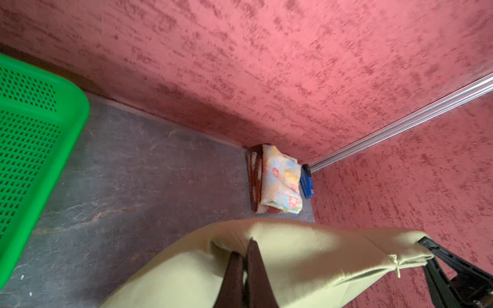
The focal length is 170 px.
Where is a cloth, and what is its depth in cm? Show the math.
Position in the image: (274, 170)
Edge pixels: (273, 145), (275, 208)
Size in pixels = sqrt((275 - 273)**2 + (208 - 145)**2) = 63 px
Real size ~ 22.8 cm
Depth = focal length * real size / size in pixels = 170 * 22.8 / 63 = 61.5 cm
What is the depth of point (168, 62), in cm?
41.4
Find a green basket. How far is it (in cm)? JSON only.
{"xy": [43, 104], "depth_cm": 36.1}
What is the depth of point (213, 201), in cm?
54.3
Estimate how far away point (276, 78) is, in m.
0.465
